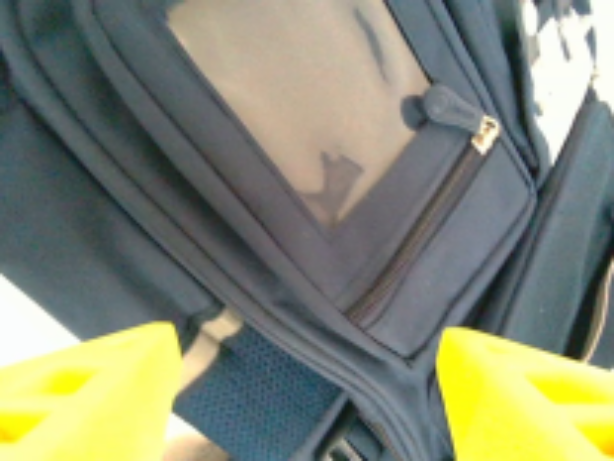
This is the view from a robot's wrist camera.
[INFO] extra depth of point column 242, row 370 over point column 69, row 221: 37 mm
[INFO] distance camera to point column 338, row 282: 144 mm
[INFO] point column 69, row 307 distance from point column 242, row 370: 71 mm
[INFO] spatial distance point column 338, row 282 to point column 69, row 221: 96 mm
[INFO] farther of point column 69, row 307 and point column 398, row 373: point column 398, row 373
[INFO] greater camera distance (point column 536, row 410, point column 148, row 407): point column 148, row 407
